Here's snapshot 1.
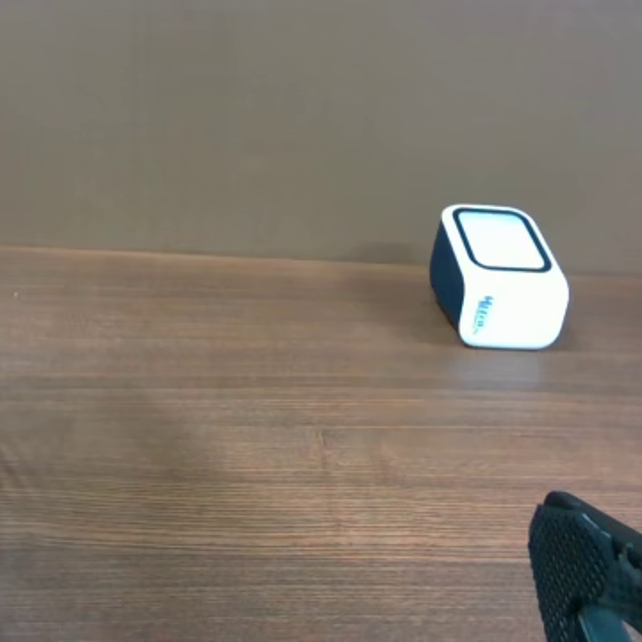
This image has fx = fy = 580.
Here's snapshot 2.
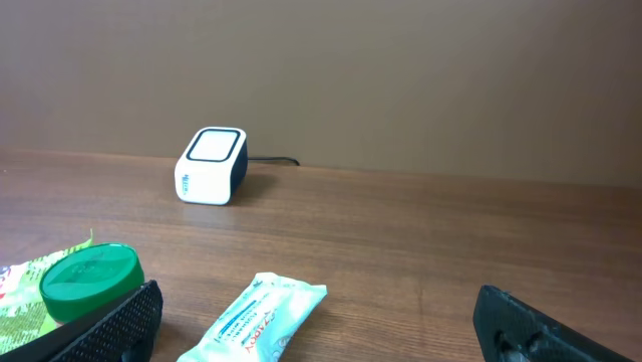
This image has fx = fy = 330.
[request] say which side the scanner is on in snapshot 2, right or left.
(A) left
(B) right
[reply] A
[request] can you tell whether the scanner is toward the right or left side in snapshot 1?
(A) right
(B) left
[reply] A
